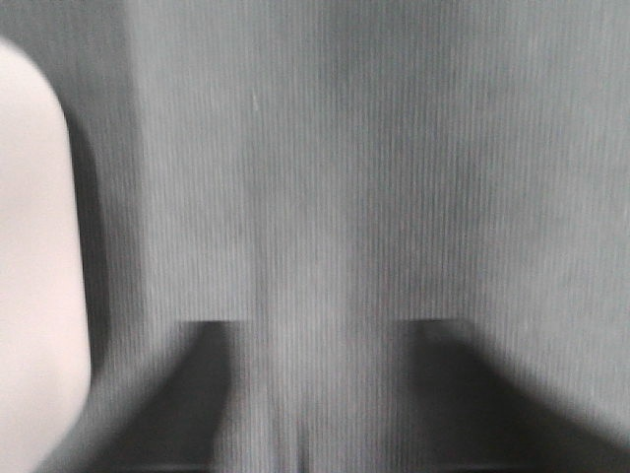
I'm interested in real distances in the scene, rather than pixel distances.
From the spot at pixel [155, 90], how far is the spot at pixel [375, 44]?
About 4.1 inches
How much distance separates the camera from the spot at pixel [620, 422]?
About 8.8 inches
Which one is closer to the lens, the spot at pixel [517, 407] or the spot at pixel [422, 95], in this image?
The spot at pixel [517, 407]
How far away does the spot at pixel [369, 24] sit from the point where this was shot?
About 8.7 inches
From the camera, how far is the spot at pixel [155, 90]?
About 9.1 inches
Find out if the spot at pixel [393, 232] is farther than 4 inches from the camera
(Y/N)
Y
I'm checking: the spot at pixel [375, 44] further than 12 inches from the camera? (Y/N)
N
